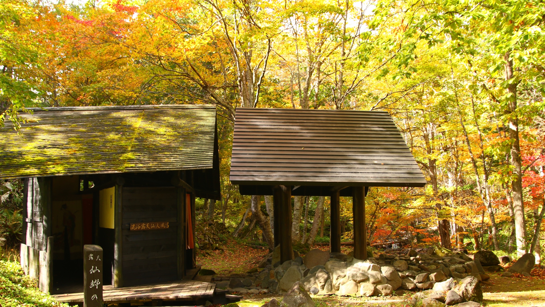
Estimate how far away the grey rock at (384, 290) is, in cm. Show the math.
Opposite edges: (375, 291), (392, 289)
Physical span ~ 39.6 cm
Span in pixels = sqrt((392 - 375)**2 + (291 - 289)**2) = 17 px
Focal length ~ 370 px
Distance = focal length * physical span / span in pixels = 370 * 39.6 / 17 = 861.9 cm
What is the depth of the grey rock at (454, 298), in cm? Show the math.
Opposite edges: (445, 298), (462, 298)
Physical span ~ 31.2 cm
Span in pixels = 462 - 445 = 17 px
Distance = focal length * physical span / span in pixels = 370 * 31.2 / 17 = 679.1 cm
